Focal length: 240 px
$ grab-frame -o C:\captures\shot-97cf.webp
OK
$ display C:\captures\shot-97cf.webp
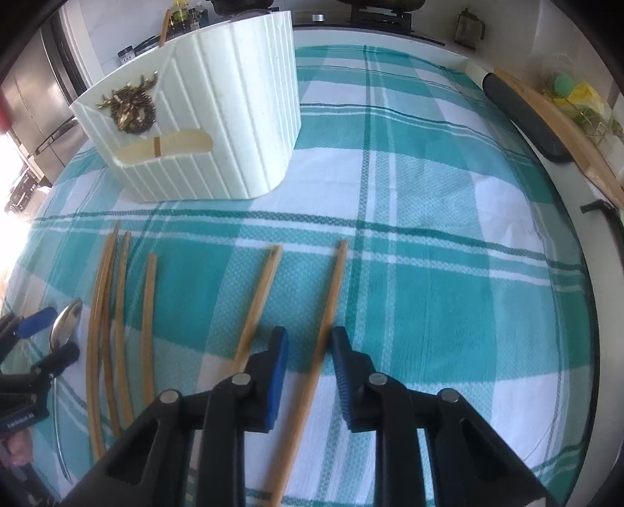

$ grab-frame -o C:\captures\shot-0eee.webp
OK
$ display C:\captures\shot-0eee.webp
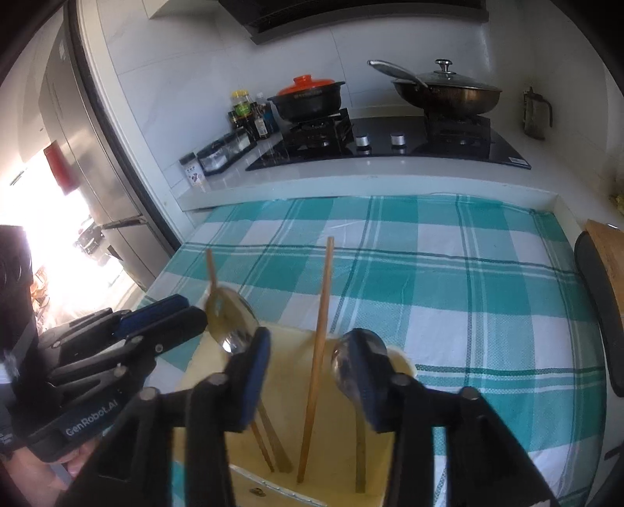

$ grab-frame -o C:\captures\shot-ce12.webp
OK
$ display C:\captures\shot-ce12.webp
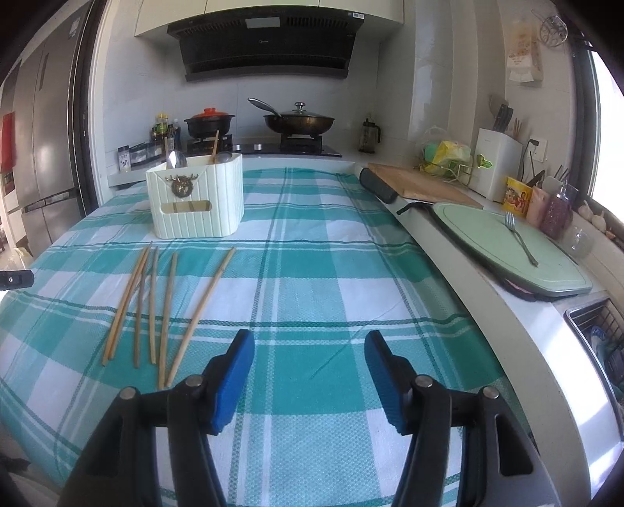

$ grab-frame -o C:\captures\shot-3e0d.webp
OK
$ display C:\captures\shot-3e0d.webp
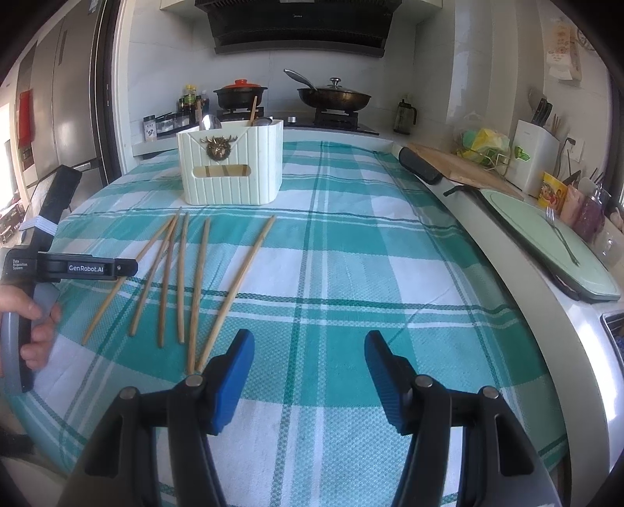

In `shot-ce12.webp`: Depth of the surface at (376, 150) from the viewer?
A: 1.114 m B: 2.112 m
A

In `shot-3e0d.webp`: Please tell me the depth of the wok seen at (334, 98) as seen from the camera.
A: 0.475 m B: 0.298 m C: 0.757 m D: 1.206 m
C

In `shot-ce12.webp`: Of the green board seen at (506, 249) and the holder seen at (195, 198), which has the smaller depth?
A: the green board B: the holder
A

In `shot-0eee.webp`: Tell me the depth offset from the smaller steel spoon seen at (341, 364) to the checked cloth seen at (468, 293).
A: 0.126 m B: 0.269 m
A

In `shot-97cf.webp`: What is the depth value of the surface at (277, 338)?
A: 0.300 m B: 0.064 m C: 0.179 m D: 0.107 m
D

